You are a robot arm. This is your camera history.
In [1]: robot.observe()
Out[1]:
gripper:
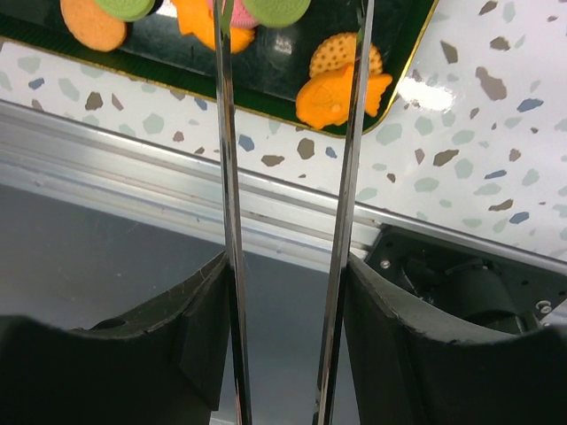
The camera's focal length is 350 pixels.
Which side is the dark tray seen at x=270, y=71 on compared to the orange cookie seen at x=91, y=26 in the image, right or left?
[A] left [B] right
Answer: B
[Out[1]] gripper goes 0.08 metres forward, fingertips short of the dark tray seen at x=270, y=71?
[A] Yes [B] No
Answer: A
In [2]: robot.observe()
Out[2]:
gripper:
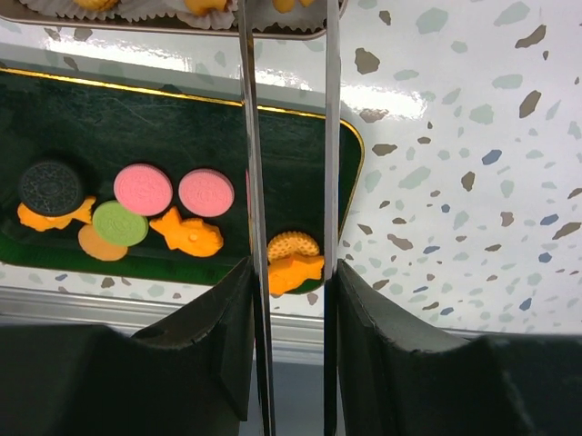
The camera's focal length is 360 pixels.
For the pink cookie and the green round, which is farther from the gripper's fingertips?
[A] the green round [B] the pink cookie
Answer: A
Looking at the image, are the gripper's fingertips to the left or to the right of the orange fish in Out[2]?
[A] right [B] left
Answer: A
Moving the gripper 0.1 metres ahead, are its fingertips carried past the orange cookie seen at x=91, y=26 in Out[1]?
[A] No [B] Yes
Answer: A
